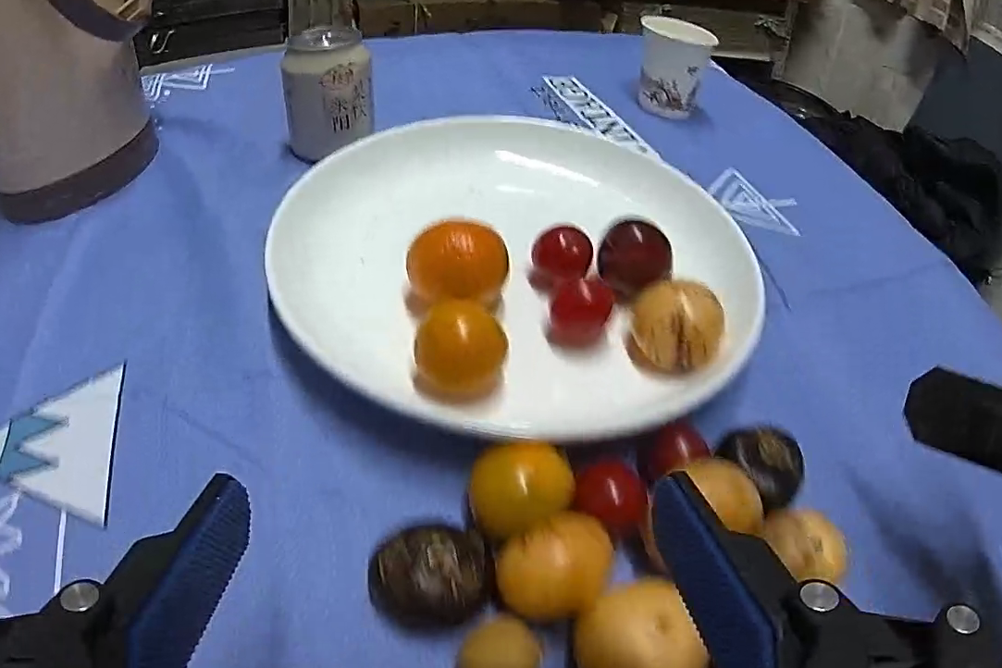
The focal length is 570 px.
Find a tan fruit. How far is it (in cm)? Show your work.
Pixel: (674, 326)
Edges: (677, 278), (677, 375)
Span in the image = 375 - 278 = 97 px
Real span ≈ 4.3 cm
Distance from the camera = focal length * real span / span in the image = 570 * 4.3 / 97 = 25.3 cm
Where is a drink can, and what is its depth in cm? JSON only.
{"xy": [327, 94], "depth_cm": 35.7}
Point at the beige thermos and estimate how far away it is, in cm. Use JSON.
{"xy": [34, 2], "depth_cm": 25.1}
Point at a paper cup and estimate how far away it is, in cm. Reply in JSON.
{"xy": [674, 67], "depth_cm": 44.1}
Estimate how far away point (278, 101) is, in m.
0.470
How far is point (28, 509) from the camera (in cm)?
19.4
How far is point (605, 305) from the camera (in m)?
0.254
